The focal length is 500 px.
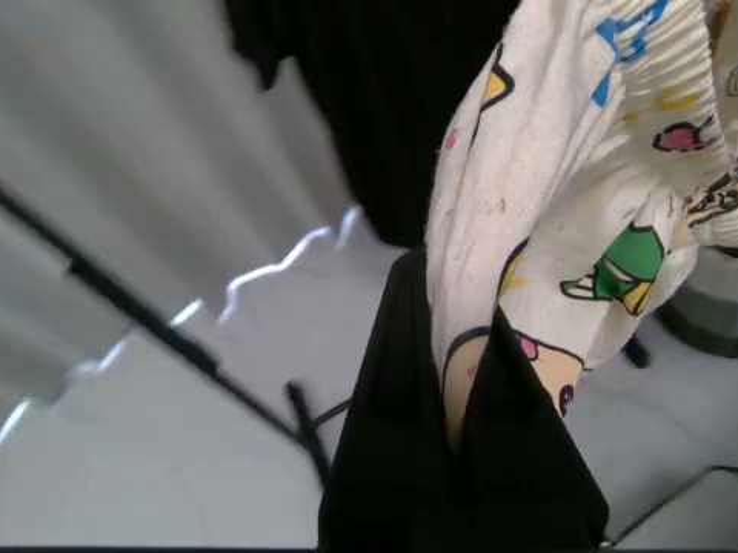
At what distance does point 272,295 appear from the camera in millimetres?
1445

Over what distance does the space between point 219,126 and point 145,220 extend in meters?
0.304

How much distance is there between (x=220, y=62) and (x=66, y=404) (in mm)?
1022

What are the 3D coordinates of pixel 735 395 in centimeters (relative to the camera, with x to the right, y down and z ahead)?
(73.2, 23.8, 95.9)

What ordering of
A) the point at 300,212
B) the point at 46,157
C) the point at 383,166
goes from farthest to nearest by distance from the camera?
the point at 300,212, the point at 46,157, the point at 383,166

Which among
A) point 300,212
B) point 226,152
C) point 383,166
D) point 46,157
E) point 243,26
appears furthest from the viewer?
point 300,212

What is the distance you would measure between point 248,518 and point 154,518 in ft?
0.780

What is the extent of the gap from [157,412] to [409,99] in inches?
42.83

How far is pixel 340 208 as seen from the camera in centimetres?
157.4

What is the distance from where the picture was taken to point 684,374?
101.2 cm

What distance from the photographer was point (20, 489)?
1294 mm

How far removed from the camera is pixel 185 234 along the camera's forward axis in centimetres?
137.1

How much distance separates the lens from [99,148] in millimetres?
1121

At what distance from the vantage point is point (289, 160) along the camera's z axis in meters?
1.365

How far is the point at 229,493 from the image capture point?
3.740ft

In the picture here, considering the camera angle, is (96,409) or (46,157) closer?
(46,157)

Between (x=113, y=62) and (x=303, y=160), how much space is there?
51.2 cm

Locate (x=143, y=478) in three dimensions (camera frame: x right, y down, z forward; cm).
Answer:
(-54.3, 49.0, 122.3)

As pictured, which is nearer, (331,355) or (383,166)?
(383,166)

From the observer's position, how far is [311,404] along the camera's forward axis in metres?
1.216

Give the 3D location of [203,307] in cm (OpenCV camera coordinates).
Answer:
(-48.3, 9.3, 148.8)

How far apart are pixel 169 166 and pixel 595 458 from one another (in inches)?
45.67
